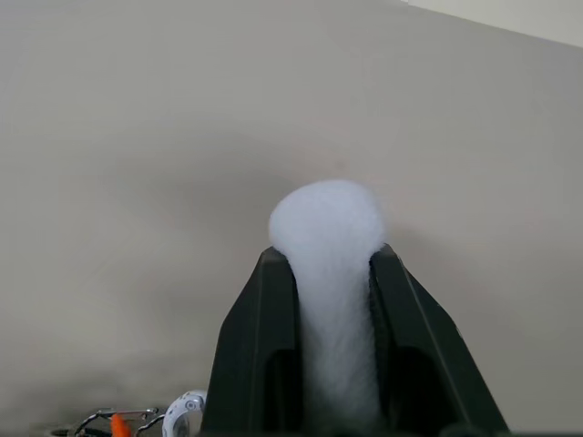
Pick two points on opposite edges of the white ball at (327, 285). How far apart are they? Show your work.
Physical size ~ 5.1 cm
Edges: (327, 180), (327, 415)
Apparent size = 415 - 180 = 235 px
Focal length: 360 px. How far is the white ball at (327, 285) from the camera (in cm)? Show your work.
Distance from the camera = focal length * physical size / apparent size = 360 * 5.1 / 235 = 7.8 cm
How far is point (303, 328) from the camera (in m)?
0.067
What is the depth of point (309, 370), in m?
0.065
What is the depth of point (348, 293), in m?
0.070
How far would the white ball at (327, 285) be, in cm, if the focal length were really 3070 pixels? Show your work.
Distance from the camera = focal length * physical size / apparent size = 3070 * 5.1 / 235 = 66.6 cm
